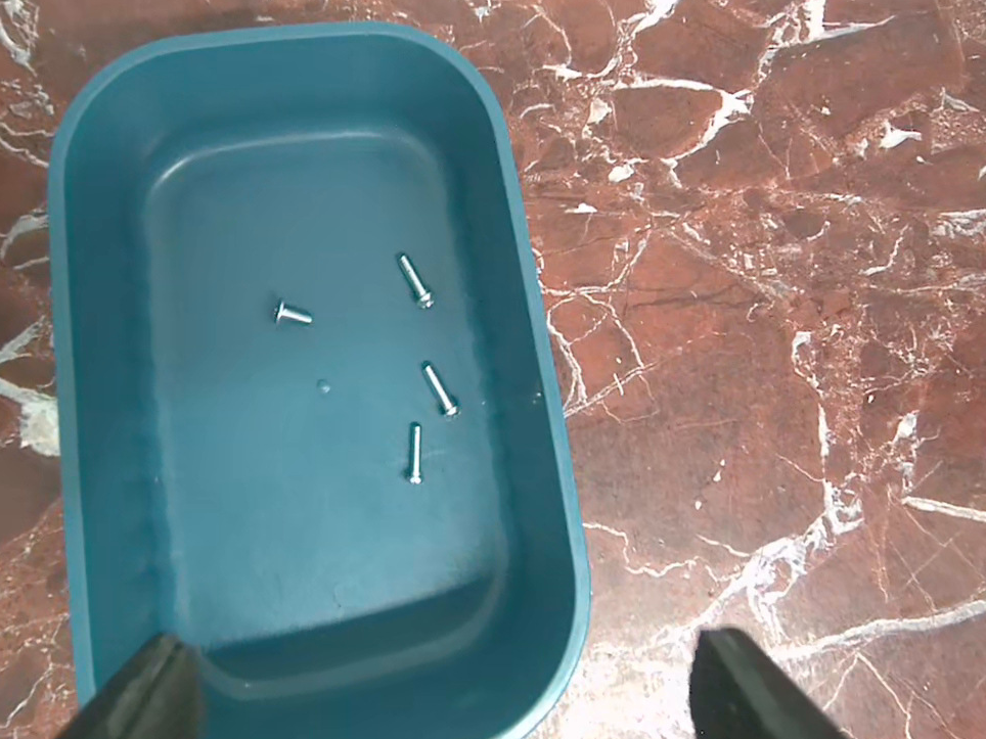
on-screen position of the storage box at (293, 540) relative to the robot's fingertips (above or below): Above.
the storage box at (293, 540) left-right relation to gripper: Left.
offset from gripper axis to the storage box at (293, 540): Left 2.4 in, down 5.2 in.
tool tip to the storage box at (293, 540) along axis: 5.6 in.
